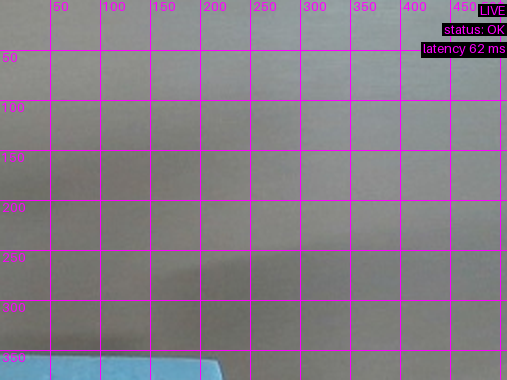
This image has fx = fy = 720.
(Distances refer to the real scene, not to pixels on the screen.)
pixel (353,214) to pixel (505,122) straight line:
2 inches.
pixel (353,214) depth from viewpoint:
10 inches.
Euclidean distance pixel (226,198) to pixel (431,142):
3 inches.
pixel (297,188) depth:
10 inches.
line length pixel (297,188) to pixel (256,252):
1 inch.
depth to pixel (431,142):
10 inches.
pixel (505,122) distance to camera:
10 inches.
